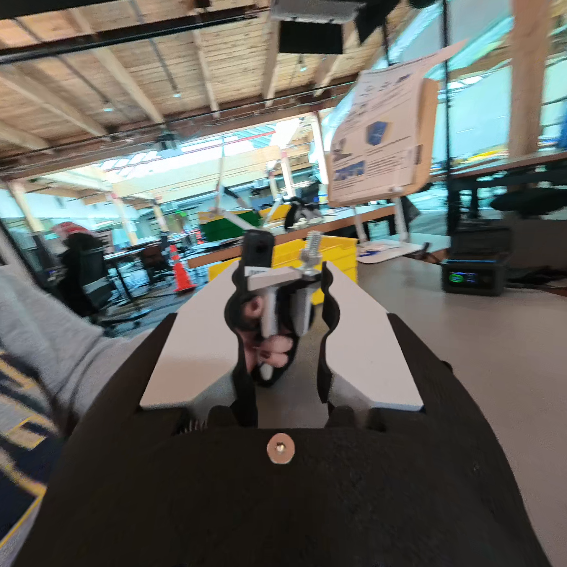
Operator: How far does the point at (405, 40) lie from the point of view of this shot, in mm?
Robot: 3434 mm
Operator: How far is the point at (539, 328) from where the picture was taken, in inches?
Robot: 10.4 in
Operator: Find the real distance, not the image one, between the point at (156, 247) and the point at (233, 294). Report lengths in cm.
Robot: 487.3 cm
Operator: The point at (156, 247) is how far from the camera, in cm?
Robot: 435.1 cm
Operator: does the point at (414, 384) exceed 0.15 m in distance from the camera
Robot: no
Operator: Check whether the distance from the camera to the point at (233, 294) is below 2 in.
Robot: no
